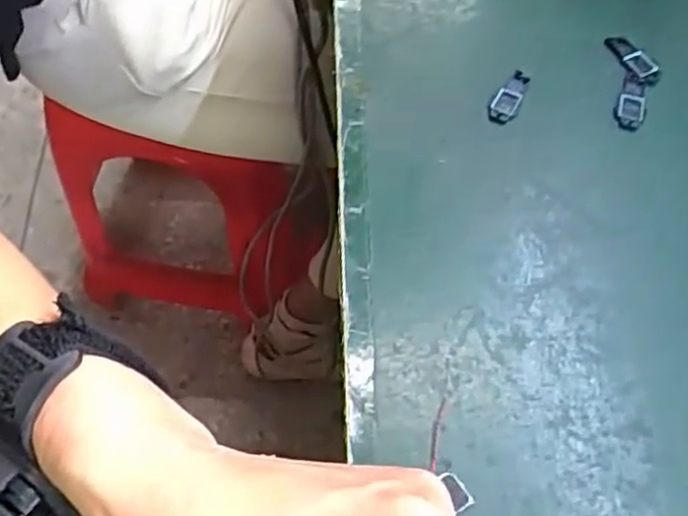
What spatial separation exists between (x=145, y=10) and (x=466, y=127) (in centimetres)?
37.1

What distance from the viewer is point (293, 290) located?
93.6 centimetres

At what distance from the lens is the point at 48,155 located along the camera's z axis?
880 millimetres

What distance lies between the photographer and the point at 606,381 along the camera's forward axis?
327 mm

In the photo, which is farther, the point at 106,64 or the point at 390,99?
the point at 106,64

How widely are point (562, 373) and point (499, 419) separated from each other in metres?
0.039

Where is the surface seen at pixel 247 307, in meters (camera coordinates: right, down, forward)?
(-0.129, 0.067, 0.964)

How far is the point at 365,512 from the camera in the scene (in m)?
0.181

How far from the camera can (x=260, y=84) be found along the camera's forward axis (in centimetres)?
67.1

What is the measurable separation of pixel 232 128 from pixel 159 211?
0.538m

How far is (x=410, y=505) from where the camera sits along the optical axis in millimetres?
181

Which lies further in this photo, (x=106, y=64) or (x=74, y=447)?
(x=106, y=64)

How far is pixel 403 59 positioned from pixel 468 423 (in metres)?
0.220

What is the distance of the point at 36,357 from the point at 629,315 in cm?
26.4

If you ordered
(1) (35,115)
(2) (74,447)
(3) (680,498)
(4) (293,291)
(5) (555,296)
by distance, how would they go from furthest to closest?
(1) (35,115), (4) (293,291), (5) (555,296), (3) (680,498), (2) (74,447)

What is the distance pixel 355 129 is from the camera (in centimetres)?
39.9

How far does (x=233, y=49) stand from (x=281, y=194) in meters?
0.192

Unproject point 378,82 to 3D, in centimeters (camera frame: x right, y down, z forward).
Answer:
(2.0, -10.2, 41.5)

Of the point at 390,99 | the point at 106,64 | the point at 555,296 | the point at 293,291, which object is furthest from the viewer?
the point at 293,291

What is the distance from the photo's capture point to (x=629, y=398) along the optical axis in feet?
1.064

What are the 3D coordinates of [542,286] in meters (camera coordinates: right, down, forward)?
(0.097, 0.014, 0.351)

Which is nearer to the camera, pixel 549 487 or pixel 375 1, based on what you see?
pixel 549 487

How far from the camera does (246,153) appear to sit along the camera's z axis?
0.738 metres
